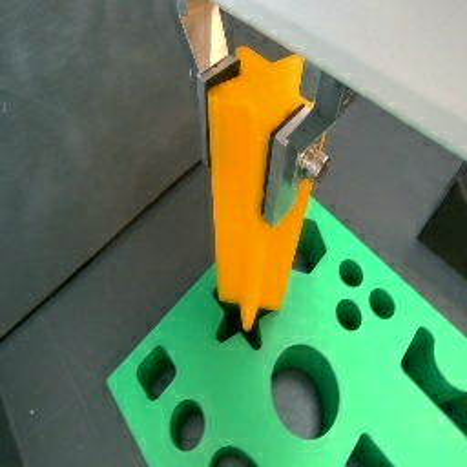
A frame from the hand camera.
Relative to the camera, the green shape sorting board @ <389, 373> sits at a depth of 9 inches.
